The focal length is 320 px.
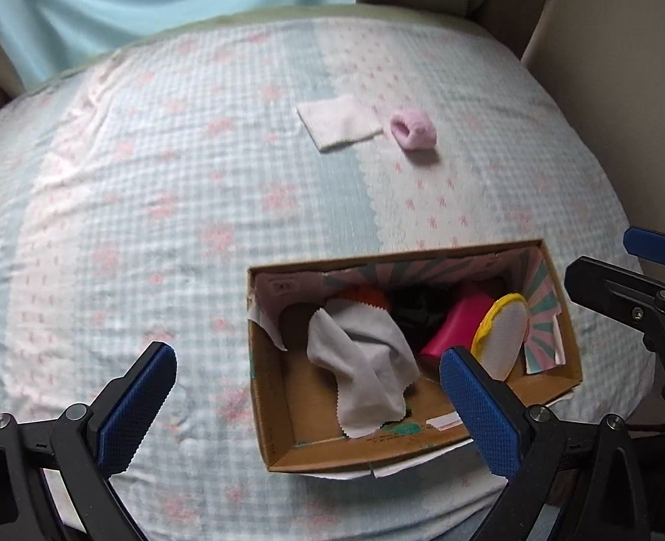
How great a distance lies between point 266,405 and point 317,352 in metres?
0.075

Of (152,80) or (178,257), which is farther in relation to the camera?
(152,80)

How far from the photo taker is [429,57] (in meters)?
0.532

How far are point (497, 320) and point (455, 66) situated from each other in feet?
1.792

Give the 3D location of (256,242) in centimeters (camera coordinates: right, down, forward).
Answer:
(-9.3, -3.4, 37.8)

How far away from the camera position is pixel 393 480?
287 millimetres

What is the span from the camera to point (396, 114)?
0.424m

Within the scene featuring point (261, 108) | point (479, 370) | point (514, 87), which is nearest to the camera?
point (479, 370)

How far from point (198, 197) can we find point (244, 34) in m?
0.428

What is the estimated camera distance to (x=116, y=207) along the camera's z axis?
378mm

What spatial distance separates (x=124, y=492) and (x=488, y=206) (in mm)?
628

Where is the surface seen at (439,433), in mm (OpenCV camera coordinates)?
(94, 140, 235)

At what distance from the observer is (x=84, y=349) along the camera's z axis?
30.9 cm

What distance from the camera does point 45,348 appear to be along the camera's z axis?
0.299 m

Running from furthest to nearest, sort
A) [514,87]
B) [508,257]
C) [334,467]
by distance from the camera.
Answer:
1. [514,87]
2. [508,257]
3. [334,467]

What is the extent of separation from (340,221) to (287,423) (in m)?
0.247

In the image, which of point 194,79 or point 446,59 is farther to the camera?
point 446,59

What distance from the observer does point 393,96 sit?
48.1 centimetres

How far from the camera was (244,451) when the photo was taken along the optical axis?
29.1 centimetres

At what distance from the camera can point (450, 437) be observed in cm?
22.2

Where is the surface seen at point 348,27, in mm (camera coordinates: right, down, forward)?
(47, -534, 545)

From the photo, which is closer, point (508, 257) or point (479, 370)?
point (479, 370)

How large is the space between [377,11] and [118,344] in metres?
0.886
